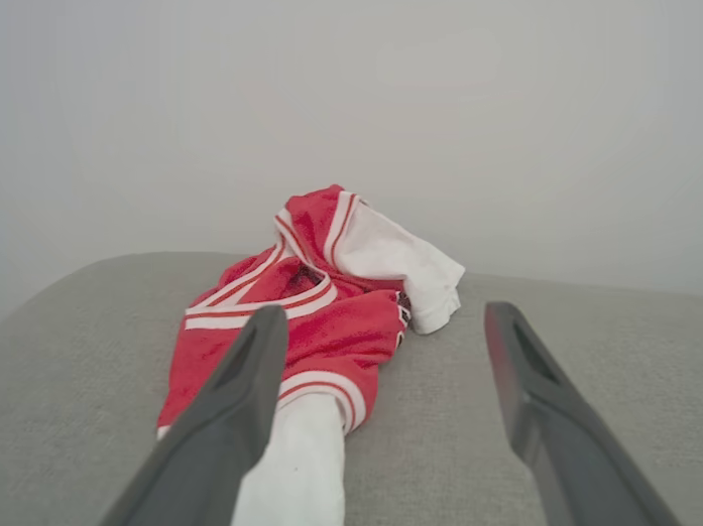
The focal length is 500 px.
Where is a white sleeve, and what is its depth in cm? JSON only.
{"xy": [382, 253], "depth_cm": 38.8}
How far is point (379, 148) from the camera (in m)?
0.63
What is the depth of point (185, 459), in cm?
6.7
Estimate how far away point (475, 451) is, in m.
0.28
